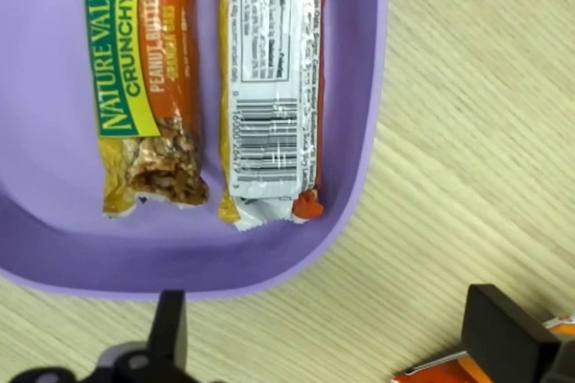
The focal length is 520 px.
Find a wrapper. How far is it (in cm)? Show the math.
Pixel: (143, 48)
Opposite edges: (95, 108), (198, 101)
Apparent size = √((198 - 95)² + (108 - 101)²) = 103 px
Real size ≈ 3.9 cm
Distance = focal length × real size / apparent size = 520 × 3.9 / 103 = 19.7 cm
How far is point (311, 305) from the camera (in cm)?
25.4
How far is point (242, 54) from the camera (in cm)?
19.2
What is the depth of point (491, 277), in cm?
24.8
